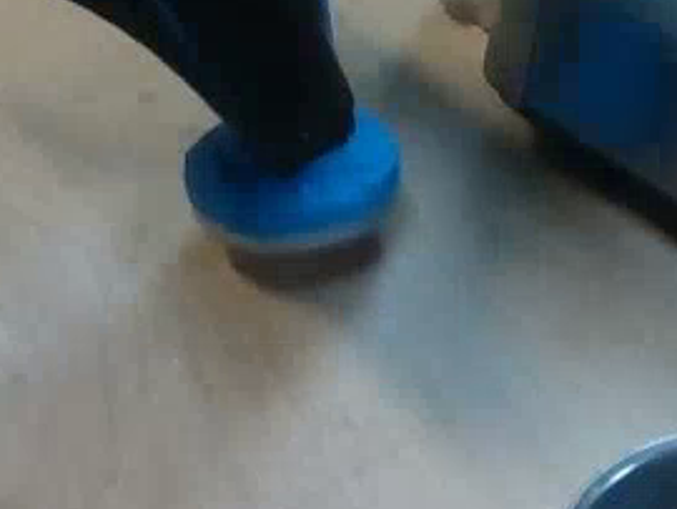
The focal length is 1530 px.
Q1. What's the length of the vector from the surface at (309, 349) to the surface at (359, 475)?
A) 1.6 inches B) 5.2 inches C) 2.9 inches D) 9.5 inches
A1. A)

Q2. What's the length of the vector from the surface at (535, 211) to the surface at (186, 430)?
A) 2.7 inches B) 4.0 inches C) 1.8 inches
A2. B)

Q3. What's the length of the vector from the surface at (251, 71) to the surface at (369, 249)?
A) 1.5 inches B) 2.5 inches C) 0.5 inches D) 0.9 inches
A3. B)

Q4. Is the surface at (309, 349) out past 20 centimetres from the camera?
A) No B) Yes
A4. B)

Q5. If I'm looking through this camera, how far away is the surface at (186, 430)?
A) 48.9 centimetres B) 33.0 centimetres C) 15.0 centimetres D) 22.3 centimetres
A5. B)

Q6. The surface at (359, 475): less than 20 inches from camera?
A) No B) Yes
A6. B)

